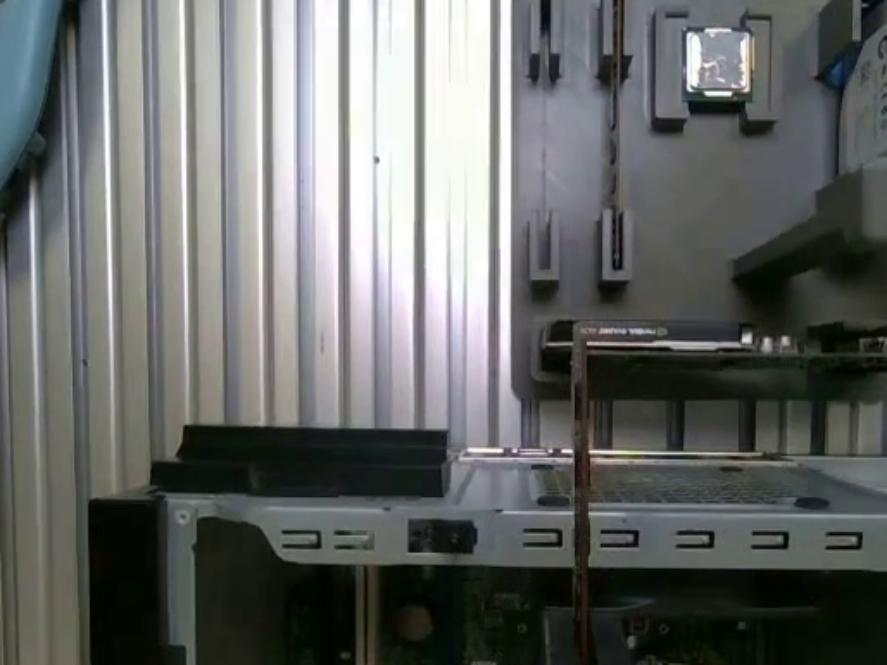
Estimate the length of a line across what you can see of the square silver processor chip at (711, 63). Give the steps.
Physical size ≈ 3.3 cm
Edge pixels: (685, 63), (751, 63)
Size in the image = 751 − 685 = 66 px
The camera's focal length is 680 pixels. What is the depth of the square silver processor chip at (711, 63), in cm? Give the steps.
Depth = focal length × physical size ÷ size in the image = 680 × 3.3 ÷ 66 = 34.0 cm
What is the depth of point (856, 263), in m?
0.36
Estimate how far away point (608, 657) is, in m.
0.13
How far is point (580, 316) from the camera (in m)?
0.35
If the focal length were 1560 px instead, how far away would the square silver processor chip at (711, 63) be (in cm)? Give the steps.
Depth = focal length × physical size ÷ size in the image = 1560 × 3.3 ÷ 66 = 78.0 cm
